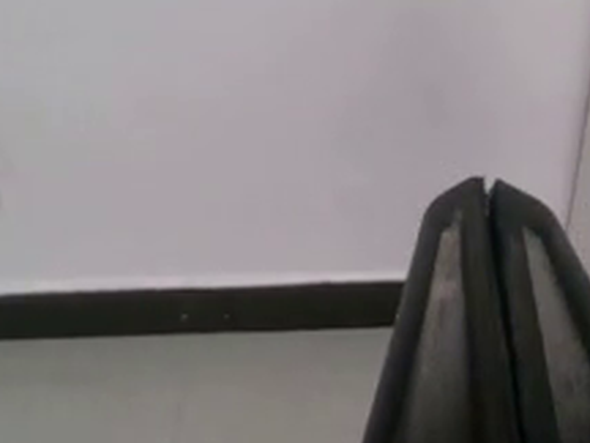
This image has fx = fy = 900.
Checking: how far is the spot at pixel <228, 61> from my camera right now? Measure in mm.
636 mm.
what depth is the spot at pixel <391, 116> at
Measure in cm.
66.2 cm.
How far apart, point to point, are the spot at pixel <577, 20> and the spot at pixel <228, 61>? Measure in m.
0.245 m.
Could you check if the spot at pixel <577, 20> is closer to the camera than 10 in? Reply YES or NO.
NO.
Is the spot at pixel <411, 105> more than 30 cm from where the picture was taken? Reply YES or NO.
YES.
